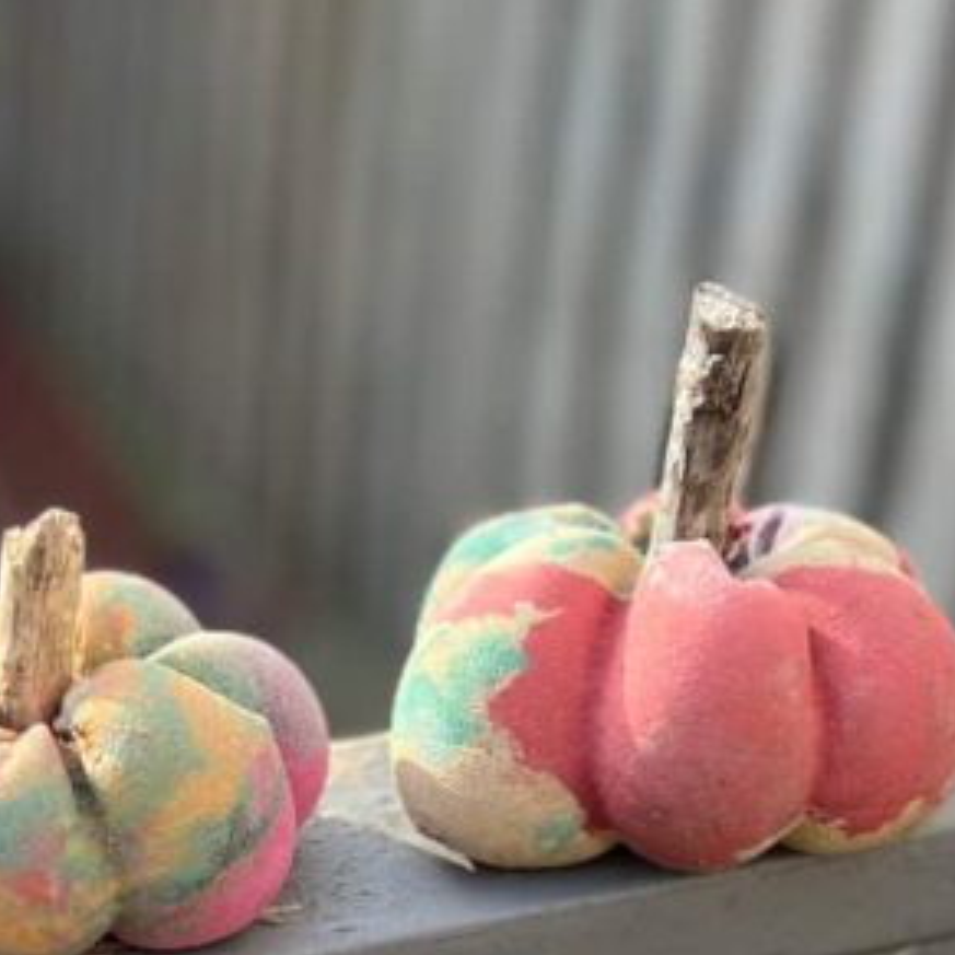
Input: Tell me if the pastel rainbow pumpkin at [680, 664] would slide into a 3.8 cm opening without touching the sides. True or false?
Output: False
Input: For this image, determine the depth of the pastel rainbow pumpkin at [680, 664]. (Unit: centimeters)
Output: About 46.5 cm from the camera.
